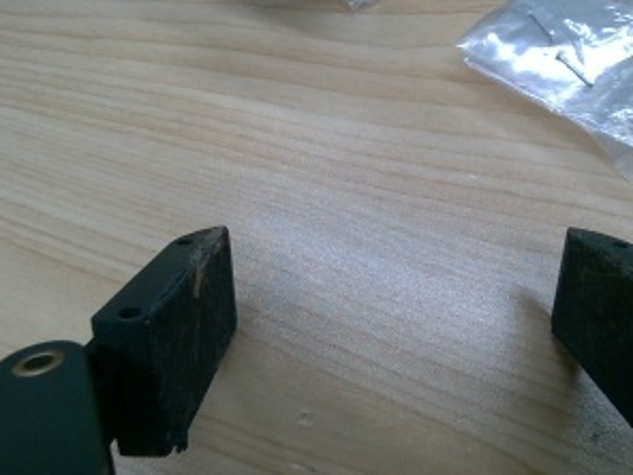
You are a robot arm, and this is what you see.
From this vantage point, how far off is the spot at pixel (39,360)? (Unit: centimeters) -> About 6.4 cm.
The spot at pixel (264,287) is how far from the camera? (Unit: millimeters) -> About 109 mm.
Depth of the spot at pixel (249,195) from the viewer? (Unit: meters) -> About 0.121 m.
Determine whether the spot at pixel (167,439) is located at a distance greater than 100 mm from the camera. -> Nope.
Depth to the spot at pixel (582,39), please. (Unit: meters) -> About 0.125 m.
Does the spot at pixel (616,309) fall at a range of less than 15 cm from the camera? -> Yep.
